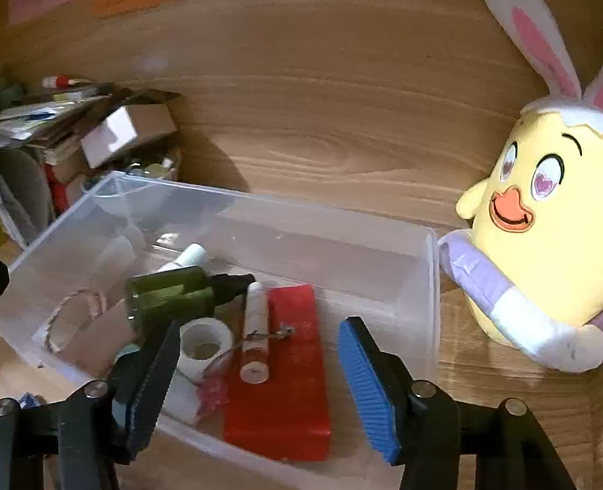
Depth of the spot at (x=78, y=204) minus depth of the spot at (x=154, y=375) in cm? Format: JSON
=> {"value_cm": 13.3}
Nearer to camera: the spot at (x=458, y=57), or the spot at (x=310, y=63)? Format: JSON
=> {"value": "spot at (x=458, y=57)"}
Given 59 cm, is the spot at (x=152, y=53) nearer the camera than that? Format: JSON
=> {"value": true}
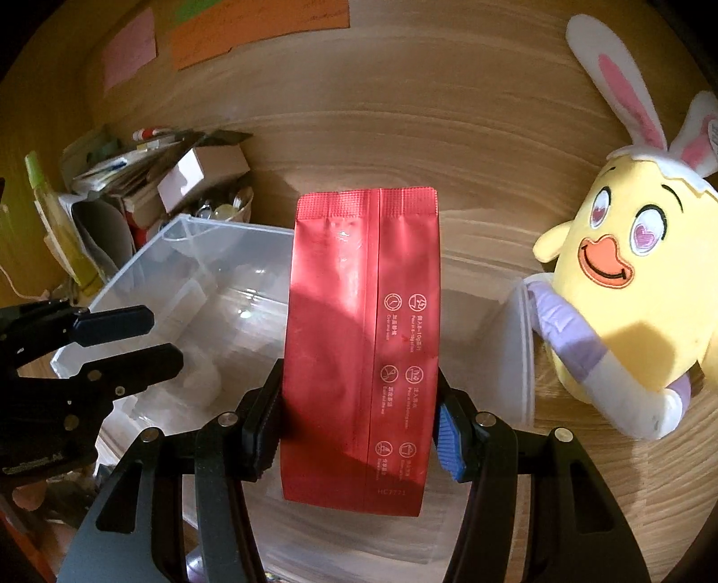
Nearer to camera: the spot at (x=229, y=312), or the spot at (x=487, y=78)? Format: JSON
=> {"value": "spot at (x=487, y=78)"}
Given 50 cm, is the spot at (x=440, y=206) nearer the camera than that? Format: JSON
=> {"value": true}
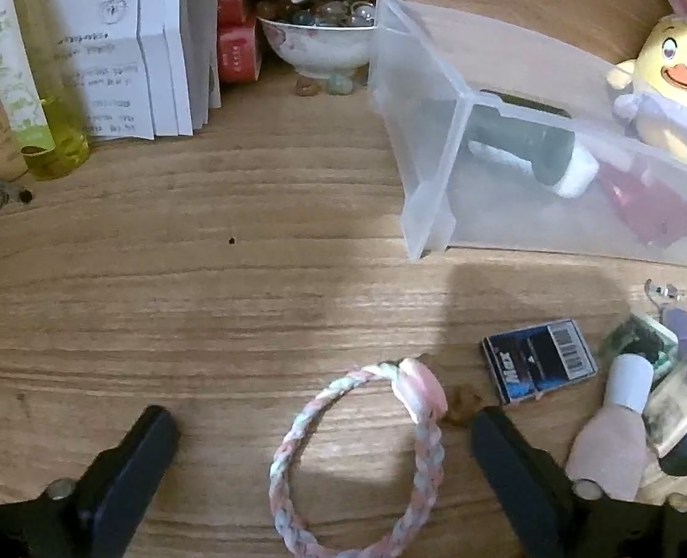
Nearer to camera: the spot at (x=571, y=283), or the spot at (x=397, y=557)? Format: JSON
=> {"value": "spot at (x=397, y=557)"}
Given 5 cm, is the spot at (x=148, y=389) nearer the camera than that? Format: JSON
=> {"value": false}
